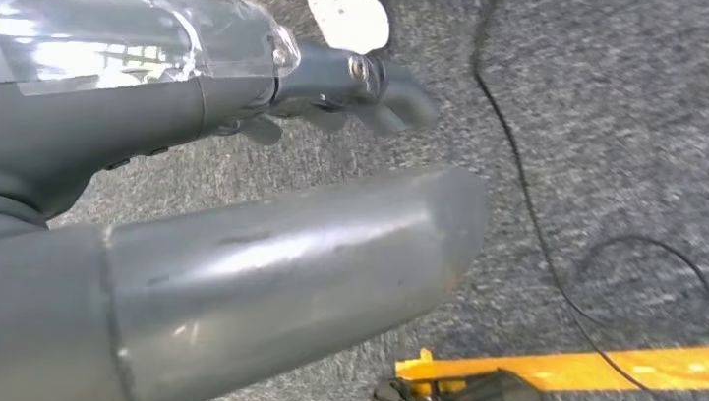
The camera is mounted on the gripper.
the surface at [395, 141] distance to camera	19 inches
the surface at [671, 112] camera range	14 inches
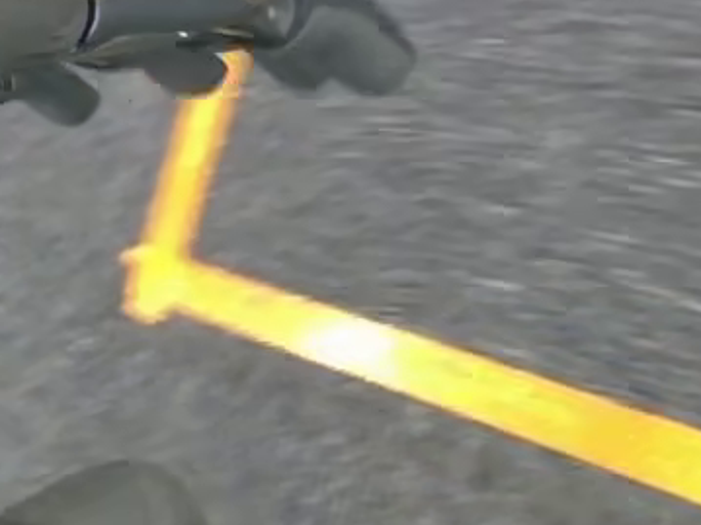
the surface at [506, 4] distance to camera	18 inches
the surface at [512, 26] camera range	18 inches
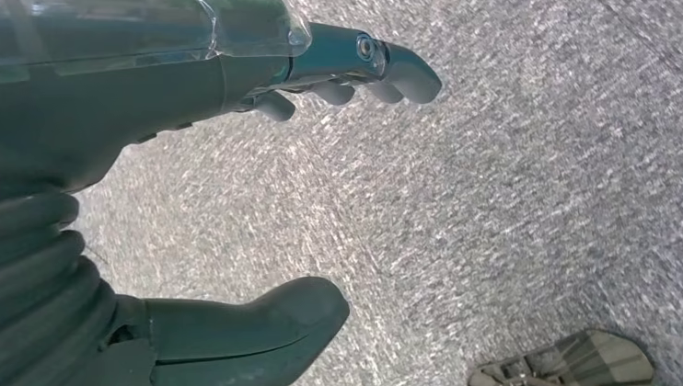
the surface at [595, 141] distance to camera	14 inches
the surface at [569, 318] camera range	14 inches
